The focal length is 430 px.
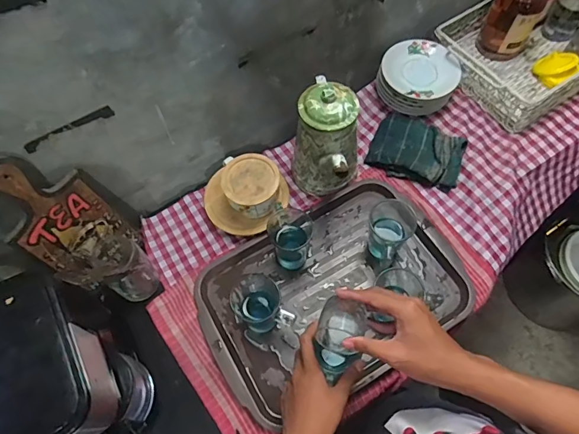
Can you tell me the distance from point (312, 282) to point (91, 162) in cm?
41.4

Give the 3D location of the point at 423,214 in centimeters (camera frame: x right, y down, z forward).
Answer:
(24.4, -0.5, 77.5)

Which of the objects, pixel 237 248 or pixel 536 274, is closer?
pixel 237 248

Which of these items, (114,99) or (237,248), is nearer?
(114,99)

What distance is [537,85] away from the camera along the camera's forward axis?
864mm

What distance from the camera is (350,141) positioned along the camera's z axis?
0.71 metres

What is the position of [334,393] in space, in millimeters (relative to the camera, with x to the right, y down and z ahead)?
(57, 221, 532)

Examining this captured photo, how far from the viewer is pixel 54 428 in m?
0.43

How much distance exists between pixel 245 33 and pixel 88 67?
0.23 meters

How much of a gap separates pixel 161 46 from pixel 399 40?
1.648 ft

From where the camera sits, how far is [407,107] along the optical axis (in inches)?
32.95

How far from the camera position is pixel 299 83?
30.18 inches

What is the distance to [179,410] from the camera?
2.197ft

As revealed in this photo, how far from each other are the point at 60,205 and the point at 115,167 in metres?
0.11

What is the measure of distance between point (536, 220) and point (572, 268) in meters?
0.49

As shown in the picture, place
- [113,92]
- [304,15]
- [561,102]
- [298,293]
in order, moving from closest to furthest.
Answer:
[113,92]
[304,15]
[298,293]
[561,102]

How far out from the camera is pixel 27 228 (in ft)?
2.03

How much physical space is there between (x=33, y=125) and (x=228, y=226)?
342mm

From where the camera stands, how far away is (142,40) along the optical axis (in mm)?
550

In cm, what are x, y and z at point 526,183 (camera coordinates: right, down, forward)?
(44.8, -6.3, 80.6)

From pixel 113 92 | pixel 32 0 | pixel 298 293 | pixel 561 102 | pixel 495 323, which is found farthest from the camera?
pixel 495 323

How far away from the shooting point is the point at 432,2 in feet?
2.70

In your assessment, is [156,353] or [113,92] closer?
[113,92]
